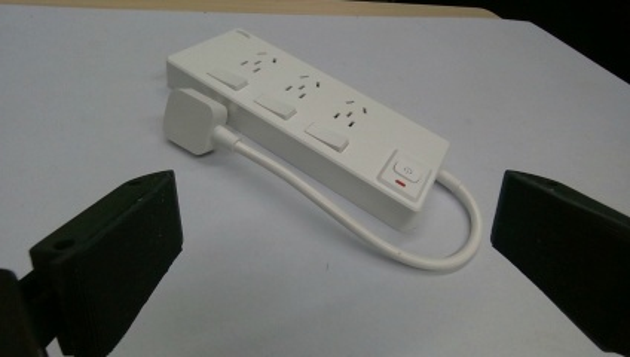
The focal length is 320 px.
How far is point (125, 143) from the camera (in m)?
0.210
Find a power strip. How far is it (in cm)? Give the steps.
Location: (357, 146)
Opposite edges: (186, 50), (428, 188)
Apparent size = sqrt((428 - 186)^2 + (188 - 50)^2) = 279 px
True size: about 20.8 cm
Distance from the camera = focal length * true size / apparent size = 320 * 20.8 / 279 = 23.9 cm
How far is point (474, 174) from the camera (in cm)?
26.9
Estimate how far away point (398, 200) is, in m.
0.200
